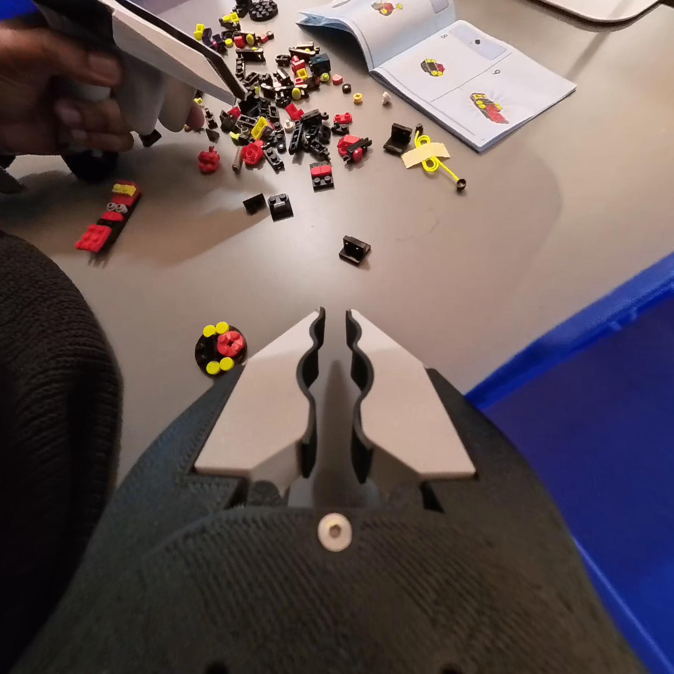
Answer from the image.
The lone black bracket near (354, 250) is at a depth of 19 cm.
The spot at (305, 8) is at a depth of 31 cm.
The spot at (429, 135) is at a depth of 23 cm.
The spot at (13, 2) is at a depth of 29 cm.
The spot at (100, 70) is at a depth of 17 cm.
